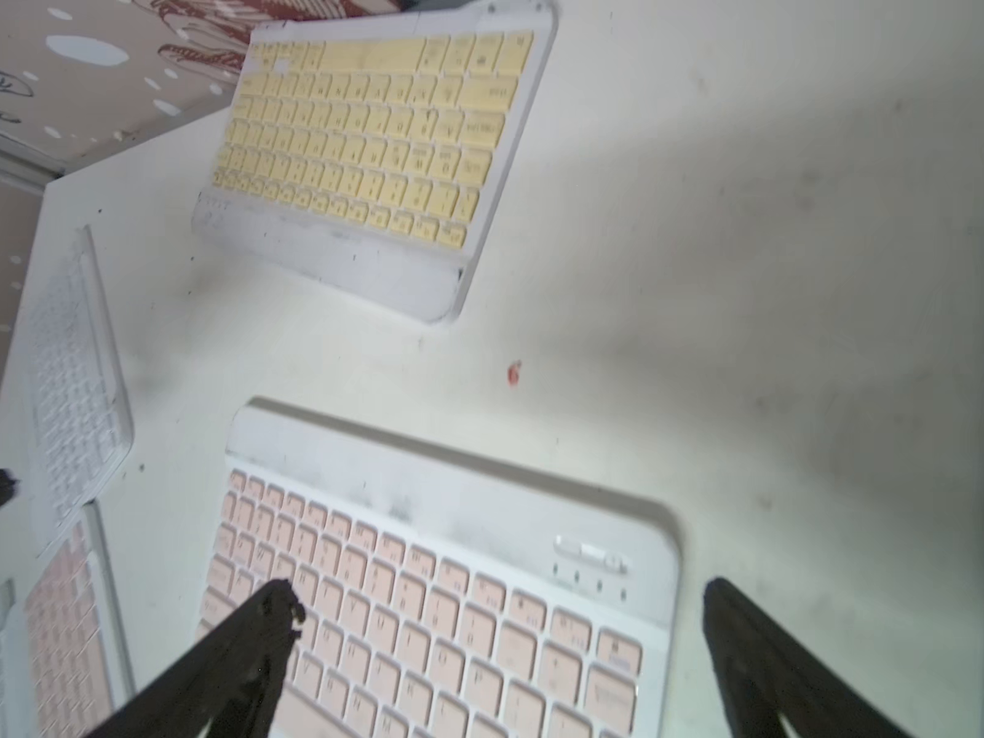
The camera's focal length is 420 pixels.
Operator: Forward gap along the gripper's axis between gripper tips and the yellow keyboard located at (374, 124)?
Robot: Roughly 0.206 meters ahead of the tips.
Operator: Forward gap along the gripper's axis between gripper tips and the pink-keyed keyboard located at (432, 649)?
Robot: Roughly 0.043 meters ahead of the tips.
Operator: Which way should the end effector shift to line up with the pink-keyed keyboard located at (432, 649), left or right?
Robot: That's left.
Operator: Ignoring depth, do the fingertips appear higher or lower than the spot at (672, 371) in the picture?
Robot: The fingertips are lower in the picture.
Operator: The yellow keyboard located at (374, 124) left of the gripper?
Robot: yes
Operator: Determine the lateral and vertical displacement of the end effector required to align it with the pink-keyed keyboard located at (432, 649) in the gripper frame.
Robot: Move the gripper 0.028 meters left and 0.090 meters down.
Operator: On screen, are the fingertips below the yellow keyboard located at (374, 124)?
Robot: Yes.
